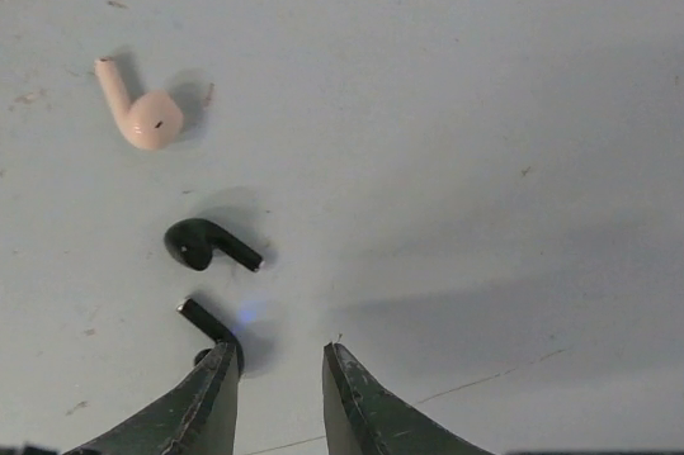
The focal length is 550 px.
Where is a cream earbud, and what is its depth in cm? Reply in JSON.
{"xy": [147, 118], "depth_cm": 15.7}
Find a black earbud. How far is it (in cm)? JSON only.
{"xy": [196, 236], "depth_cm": 16.6}
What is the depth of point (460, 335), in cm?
19.0
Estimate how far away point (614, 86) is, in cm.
18.1
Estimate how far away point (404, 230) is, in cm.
18.2
